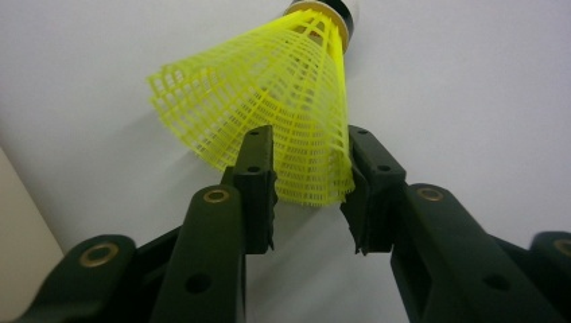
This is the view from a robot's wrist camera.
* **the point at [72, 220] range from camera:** 0.111 m
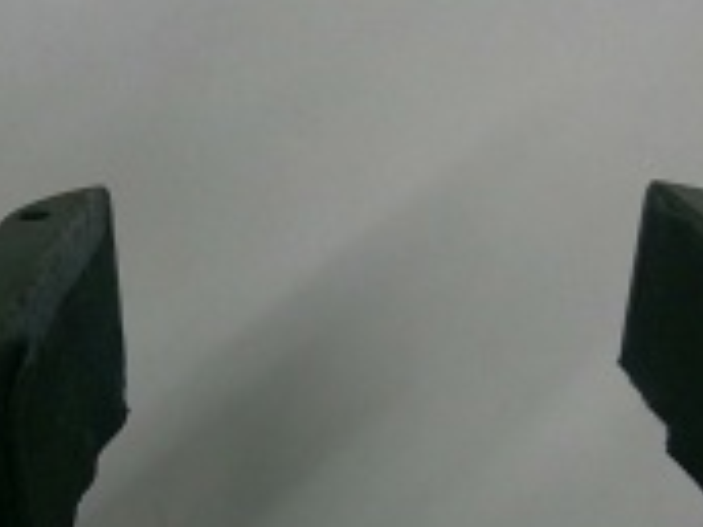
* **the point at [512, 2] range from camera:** 0.174 m
